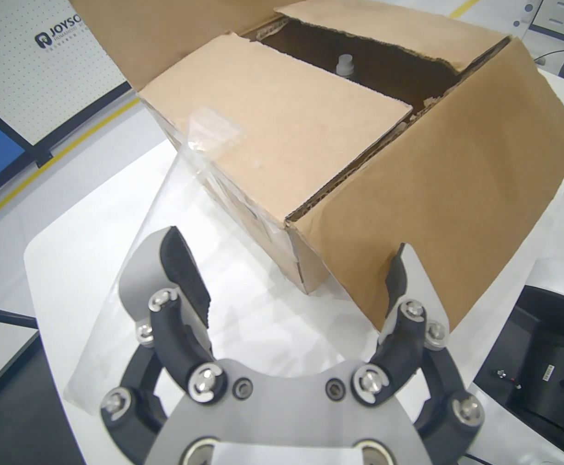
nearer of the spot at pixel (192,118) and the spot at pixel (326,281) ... the spot at pixel (192,118)
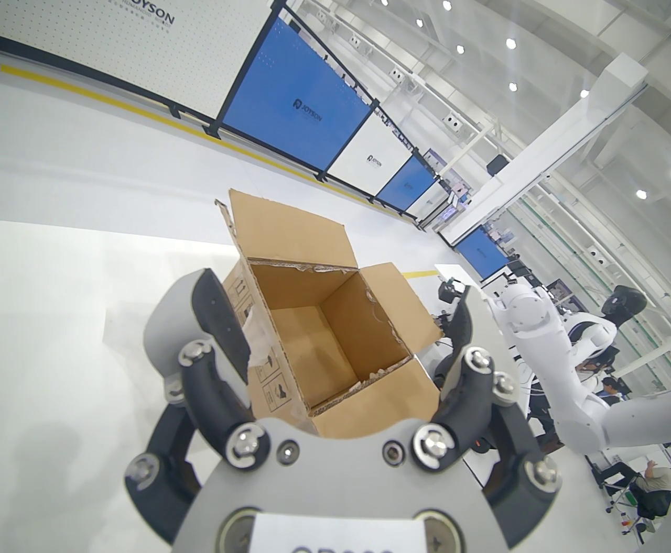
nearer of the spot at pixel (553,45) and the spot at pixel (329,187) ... the spot at pixel (329,187)
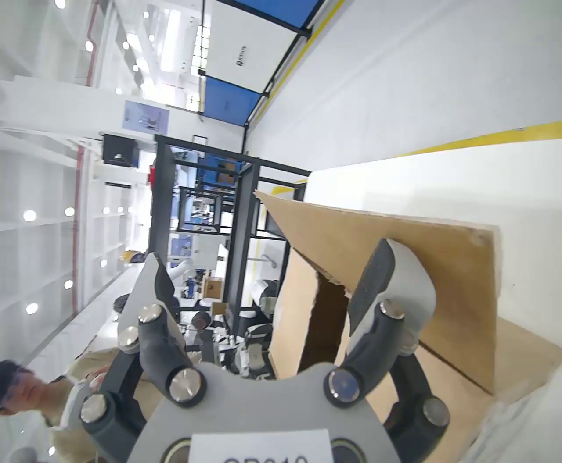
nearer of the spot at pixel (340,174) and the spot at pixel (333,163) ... the spot at pixel (340,174)
